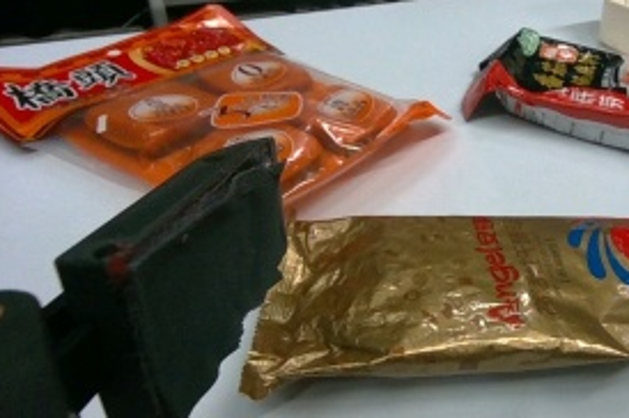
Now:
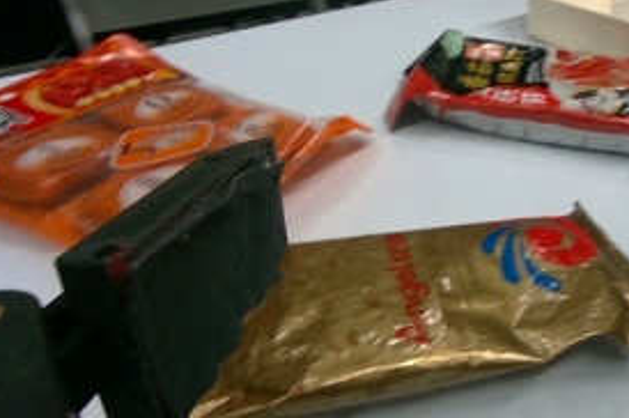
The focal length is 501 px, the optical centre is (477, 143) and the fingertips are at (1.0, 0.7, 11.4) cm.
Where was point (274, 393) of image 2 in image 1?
[373, 353]
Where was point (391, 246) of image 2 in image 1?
[478, 229]
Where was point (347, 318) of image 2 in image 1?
[441, 291]
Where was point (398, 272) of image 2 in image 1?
[487, 253]
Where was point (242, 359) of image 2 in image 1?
[338, 318]
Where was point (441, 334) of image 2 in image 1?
[532, 317]
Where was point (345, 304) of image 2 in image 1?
[438, 278]
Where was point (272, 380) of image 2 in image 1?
[369, 340]
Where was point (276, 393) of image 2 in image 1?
[375, 353]
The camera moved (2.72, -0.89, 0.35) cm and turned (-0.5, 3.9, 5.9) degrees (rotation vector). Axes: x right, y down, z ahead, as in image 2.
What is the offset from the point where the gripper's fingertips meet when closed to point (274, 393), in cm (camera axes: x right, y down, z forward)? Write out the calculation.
Match in image 1: (373, 353)
Lens distortion: small
Without the rotation = (373, 353) rotated by (0.5, -3.9, -5.9) degrees = (360, 362)
Shift in x = 360 − 274 = 86 px
Pixels from centre = 360 − 477 = -117 px
Depth = (focal length × move right − pixels from centre × move ahead) / shift = (501 × 2.72 − (-117) × 0.35) / 86 = (1362.72 − (-40.95)) / 86 = 1403.67 / 86 = 16.3 cm
Right of the camera ≈ -6.7 cm
Down from the camera ≈ 8.3 cm
Offset = (right, down, depth) − fingertips = (-6.7, 8.3, 16.3) − (1.0, 0.7, 11.4) = (-7.7, 7.6, 4.9) cm
Is that point where the fingertips would close? no
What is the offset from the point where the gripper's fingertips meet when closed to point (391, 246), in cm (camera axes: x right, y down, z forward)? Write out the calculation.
Match in image 1: (478, 229)
Lens distortion: small
Without the rotation = (478, 229) rotated by (0.5, -3.9, -5.9) degrees = (453, 226)
Shift in x = 453 − 391 = 62 px
Pixels from centre = 453 − 477 = -24 px
Depth = (focal length × move right − pixels from centre × move ahead) / shift = (501 × 2.72 − (-24) × 0.35) / 62 = (1362.72 − (-8.4)) / 62 = 1371.12 / 62 = 22.1 cm
Right of the camera = (x − centre x) × depth / focal length = (391 − 477) × 22.1 / 501 = -3.8 cm
Down from the camera = (y − centre y) × depth / focal length = (246 − 143) × 22.1 / 501 = 4.5 cm
Offset = (right, down, depth) − fingertips = (-3.8, 4.5, 22.1) − (1.0, 0.7, 11.4) = (-4.8, 3.8, 10.7) cm
Is that point where the fingertips would close? no
